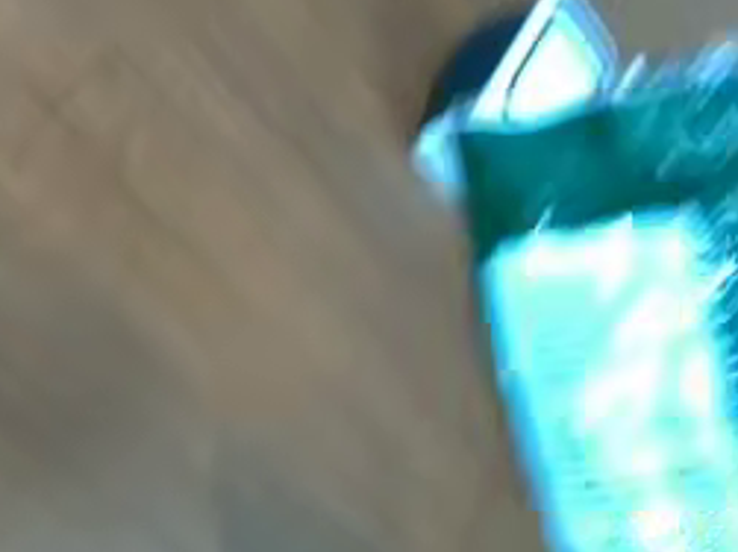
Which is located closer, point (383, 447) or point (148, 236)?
point (148, 236)

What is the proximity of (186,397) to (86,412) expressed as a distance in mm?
58

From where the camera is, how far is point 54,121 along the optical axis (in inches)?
16.63

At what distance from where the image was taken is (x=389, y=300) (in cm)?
59.0

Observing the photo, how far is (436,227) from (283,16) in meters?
0.172

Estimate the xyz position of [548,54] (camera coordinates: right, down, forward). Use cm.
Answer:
(10.8, -13.9, 62.5)

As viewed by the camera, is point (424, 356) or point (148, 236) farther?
point (424, 356)

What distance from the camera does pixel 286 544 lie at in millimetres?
492

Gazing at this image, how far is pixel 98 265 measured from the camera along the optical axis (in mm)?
428

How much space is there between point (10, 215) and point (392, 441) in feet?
0.889

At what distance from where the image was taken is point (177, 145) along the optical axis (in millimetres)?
479

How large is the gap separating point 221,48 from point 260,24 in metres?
0.037

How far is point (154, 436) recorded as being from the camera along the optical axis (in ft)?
1.436

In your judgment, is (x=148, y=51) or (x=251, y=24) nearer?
(x=148, y=51)

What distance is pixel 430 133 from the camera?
2.034 ft

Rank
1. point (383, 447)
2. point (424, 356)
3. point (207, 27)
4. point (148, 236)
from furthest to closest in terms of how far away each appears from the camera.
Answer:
point (424, 356) → point (383, 447) → point (207, 27) → point (148, 236)

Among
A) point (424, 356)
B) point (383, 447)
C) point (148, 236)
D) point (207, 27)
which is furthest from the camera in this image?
point (424, 356)

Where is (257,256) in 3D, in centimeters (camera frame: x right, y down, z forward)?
(-6.1, -1.0, 50.9)

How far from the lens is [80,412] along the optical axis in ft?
1.339

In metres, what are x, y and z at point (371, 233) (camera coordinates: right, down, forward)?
(-0.001, -0.026, 0.586)

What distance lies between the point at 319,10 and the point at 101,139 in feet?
0.645

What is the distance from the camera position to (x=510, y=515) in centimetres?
64.8

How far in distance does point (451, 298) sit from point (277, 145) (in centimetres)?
17.0
